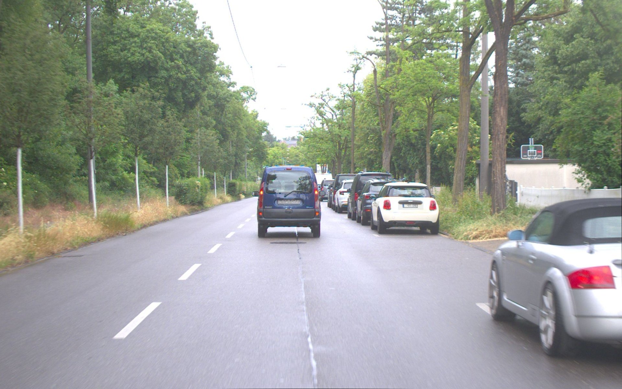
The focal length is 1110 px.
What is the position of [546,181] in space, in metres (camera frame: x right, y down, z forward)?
(9.82, -0.40, 45.91)

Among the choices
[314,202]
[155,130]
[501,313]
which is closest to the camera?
[501,313]

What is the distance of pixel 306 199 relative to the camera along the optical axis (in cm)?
2719

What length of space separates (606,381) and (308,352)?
255cm

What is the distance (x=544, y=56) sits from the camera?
66.5 metres

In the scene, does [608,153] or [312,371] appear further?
[608,153]

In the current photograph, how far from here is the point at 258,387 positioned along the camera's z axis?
8003mm

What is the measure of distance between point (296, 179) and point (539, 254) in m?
17.5

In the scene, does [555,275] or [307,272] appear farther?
[307,272]

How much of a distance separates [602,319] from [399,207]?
861 inches

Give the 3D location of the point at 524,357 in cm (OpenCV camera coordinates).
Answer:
(185, 142, 952)

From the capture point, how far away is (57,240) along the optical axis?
23561 mm

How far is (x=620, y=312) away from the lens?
343 inches

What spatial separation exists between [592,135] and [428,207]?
19.9 feet

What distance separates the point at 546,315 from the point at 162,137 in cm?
3210

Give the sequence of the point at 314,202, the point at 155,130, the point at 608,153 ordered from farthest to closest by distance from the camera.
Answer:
the point at 155,130
the point at 608,153
the point at 314,202

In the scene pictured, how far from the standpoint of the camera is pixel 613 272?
888cm

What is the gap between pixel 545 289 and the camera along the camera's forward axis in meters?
10.0

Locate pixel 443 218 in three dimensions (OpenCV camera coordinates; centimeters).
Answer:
(373, 75, 3060)

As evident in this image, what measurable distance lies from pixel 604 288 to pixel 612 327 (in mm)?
315

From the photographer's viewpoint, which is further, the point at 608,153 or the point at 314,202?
the point at 608,153

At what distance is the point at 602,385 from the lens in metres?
8.34

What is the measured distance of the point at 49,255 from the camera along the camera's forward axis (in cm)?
2247
